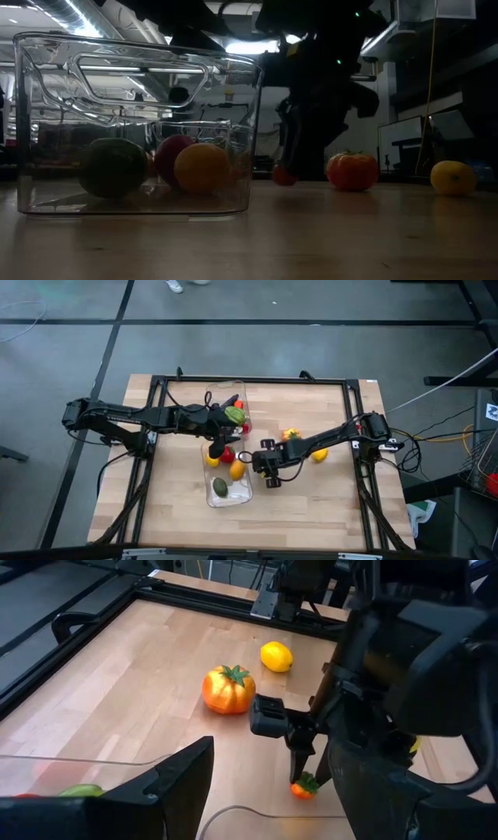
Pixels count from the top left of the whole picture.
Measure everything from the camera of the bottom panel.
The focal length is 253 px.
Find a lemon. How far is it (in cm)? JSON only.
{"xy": [277, 656], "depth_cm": 45.5}
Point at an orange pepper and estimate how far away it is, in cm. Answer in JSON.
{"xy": [227, 689], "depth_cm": 36.2}
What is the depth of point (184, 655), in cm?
47.9
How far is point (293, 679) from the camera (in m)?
0.471
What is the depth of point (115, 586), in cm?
237.6
